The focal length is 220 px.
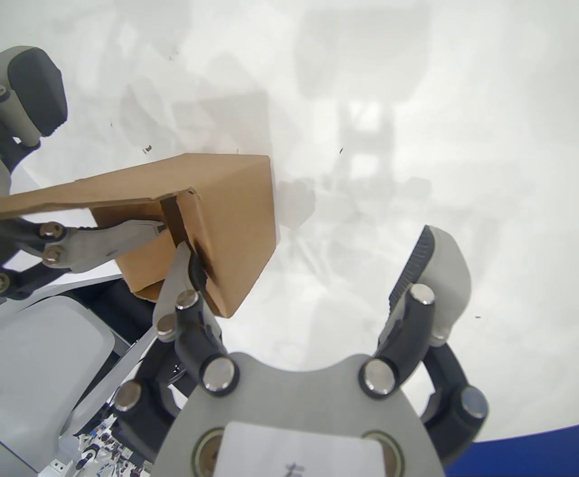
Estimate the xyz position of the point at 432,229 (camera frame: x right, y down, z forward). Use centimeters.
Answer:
(5.4, 0.1, 8.7)

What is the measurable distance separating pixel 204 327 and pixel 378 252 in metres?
0.13

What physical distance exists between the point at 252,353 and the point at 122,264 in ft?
0.74

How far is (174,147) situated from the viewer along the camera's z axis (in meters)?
0.18

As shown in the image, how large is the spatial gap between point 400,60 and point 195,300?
0.490 ft

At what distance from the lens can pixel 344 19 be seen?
10.9 centimetres

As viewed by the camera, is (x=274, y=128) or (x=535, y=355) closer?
(x=274, y=128)

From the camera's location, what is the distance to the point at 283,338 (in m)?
0.26

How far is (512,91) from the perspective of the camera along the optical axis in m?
0.10

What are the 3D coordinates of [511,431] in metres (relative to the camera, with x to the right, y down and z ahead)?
(0.246, 0.239, 0.222)

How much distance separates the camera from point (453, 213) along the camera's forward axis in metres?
0.14

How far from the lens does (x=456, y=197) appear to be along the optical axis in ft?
0.44

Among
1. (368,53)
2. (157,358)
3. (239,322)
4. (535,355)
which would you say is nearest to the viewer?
(157,358)

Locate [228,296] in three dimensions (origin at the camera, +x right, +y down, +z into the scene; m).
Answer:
(-0.038, 0.039, 0.119)

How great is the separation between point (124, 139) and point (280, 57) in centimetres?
16.2

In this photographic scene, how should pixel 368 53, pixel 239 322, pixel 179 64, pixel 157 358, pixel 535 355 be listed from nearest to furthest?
pixel 157 358 → pixel 368 53 → pixel 179 64 → pixel 535 355 → pixel 239 322

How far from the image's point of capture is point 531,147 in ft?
0.36

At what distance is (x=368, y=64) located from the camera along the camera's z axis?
0.12m

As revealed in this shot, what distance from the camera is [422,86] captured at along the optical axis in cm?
11.4

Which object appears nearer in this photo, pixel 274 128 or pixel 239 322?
pixel 274 128

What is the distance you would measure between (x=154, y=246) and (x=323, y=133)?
134 millimetres

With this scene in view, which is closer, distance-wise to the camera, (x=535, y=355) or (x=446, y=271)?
(x=446, y=271)

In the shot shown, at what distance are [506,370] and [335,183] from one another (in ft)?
0.75
